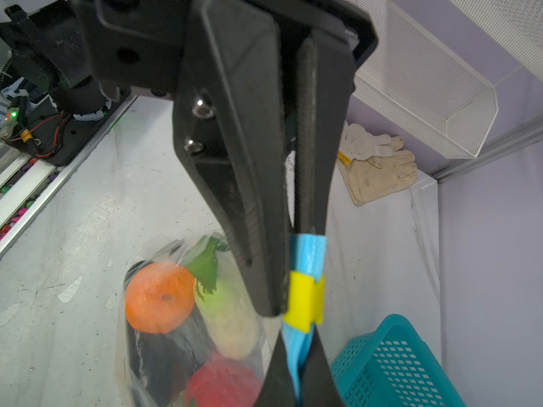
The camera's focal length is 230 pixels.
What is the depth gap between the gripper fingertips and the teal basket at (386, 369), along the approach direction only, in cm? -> Approx. 15.5cm
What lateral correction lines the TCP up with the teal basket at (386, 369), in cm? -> Right 15.4cm
